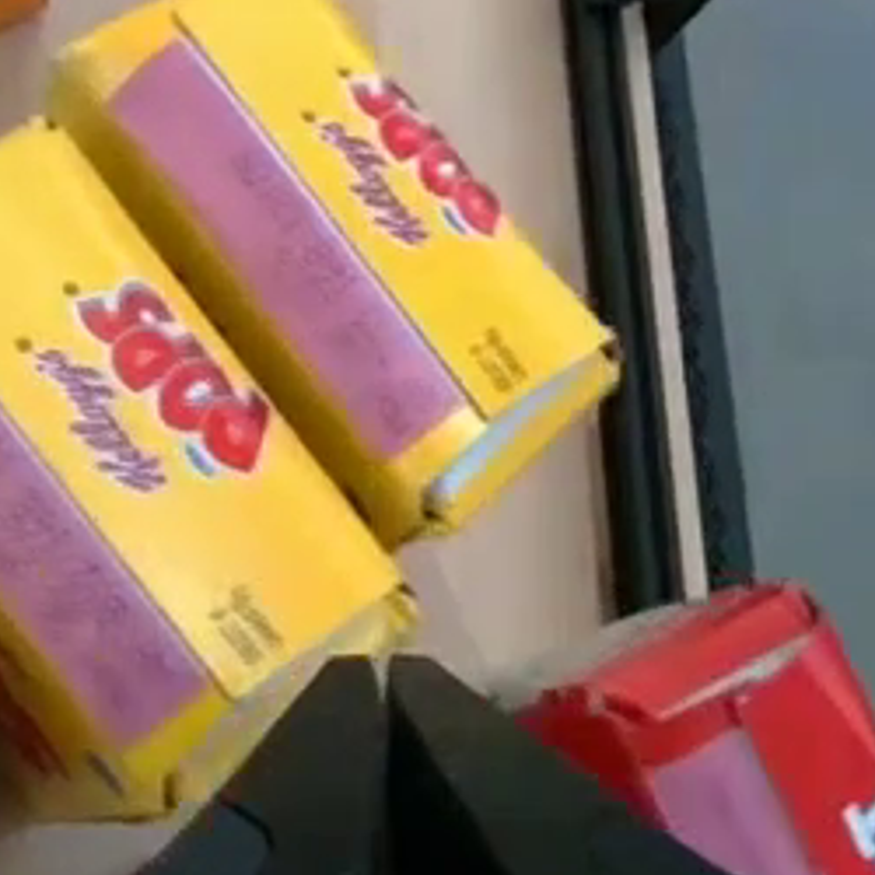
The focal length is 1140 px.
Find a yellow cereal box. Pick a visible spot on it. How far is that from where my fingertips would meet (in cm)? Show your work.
Where the fingertips would meet: at (383, 705), depth: about 10.9 cm
Yellow cereal box: at (428, 351), depth: about 13.1 cm
Ahead = object depth - fingertip depth = 13.1 - 10.9 = 2.2 cm
Right of the fingertips: about 0.7 cm
Down from the fingertips: about -3.7 cm
Distance = sqrt(ahead^2 + right^2 + down^2) = sqrt(2.2^2 + 0.7^2 + (-3.7)^2) = 4.4 cm
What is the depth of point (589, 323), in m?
0.144
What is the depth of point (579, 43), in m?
0.507
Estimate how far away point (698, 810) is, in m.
0.130
